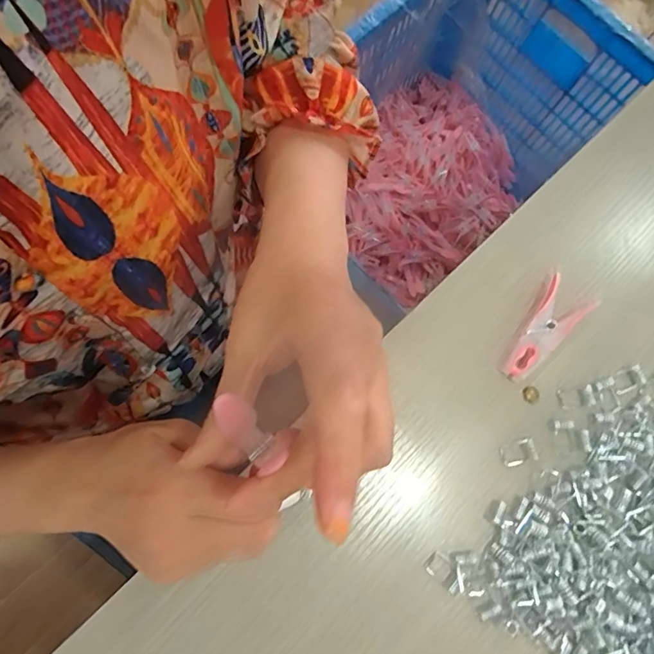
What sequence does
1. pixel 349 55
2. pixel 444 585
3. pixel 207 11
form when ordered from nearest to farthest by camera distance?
pixel 207 11
pixel 444 585
pixel 349 55

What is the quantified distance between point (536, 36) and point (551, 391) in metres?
0.887

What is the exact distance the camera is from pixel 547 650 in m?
0.290

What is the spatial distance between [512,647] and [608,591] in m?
0.067

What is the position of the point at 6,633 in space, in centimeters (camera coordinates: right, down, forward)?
(-58.0, 55.4, 88.3)

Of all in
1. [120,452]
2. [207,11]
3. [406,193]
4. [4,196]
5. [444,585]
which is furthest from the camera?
[406,193]

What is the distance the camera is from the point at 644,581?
0.303m

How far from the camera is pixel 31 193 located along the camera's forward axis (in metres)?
0.208

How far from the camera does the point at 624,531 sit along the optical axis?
302 millimetres

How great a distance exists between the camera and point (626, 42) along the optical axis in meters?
0.826

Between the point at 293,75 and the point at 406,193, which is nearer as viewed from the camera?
the point at 293,75

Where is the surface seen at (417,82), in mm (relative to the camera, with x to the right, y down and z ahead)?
(205, -552, 1104)

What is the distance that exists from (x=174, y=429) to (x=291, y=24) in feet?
0.820

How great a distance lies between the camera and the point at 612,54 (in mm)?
857

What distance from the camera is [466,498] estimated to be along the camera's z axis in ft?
1.015

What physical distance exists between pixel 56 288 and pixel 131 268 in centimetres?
3.7

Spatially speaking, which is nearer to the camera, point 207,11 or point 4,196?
point 4,196

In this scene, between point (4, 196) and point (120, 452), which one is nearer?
point (4, 196)

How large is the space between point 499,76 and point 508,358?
3.140ft

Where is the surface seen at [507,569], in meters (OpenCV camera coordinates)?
(0.109, 0.147, 0.295)

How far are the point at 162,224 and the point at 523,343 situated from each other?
23.8 cm

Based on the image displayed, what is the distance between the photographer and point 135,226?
0.245 meters

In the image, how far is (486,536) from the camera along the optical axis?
0.303 m
